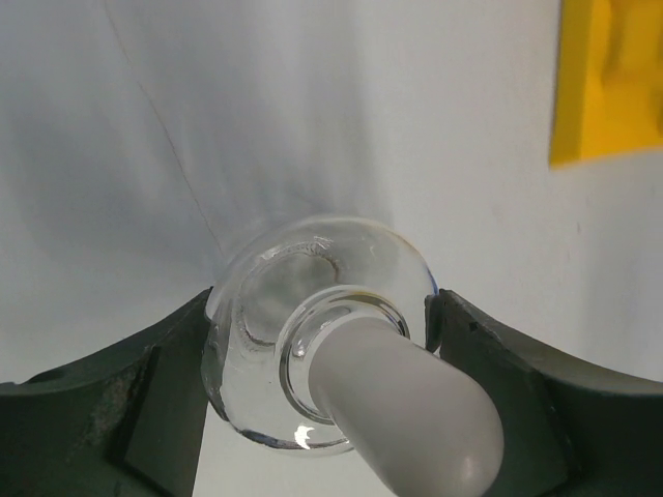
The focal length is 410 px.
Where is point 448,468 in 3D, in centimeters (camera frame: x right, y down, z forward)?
(1.8, 3.5, 6.6)

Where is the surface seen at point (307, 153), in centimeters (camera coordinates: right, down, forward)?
(-1.1, -3.8, 15.6)

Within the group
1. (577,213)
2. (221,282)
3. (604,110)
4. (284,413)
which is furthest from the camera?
(577,213)

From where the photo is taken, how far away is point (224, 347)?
0.13 meters

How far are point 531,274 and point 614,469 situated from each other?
172 mm

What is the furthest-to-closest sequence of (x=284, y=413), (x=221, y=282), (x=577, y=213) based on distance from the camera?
(x=577, y=213) → (x=221, y=282) → (x=284, y=413)

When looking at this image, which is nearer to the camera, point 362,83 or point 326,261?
point 326,261

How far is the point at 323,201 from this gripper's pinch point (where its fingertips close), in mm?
41

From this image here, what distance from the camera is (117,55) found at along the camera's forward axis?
0.13 metres

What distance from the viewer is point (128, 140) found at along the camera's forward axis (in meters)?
0.14

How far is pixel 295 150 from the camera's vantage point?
0.15m

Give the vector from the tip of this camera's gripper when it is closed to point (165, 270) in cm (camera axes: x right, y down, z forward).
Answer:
(-6.2, -1.1, 0.1)

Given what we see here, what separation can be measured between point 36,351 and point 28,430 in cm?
11.3

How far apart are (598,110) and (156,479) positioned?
0.707ft

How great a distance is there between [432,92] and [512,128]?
0.148 feet

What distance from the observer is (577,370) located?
0.07m

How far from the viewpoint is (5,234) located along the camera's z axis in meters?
0.13

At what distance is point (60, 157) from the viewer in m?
0.13

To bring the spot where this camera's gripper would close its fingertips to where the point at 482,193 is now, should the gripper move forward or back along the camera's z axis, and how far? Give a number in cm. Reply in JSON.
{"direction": "forward", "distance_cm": 3.9}

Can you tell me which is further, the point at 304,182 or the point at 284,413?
the point at 304,182

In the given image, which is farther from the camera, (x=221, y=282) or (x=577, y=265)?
(x=577, y=265)

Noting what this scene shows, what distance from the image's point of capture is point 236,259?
0.510 feet

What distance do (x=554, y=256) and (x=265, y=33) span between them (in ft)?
0.58

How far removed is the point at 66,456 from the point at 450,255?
6.47 inches

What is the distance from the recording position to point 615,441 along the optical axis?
53 millimetres

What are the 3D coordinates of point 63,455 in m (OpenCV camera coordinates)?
(-0.042, 0.031, 0.061)

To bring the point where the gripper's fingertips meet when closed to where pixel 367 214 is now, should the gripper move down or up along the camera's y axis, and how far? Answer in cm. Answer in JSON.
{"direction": "up", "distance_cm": 3.3}
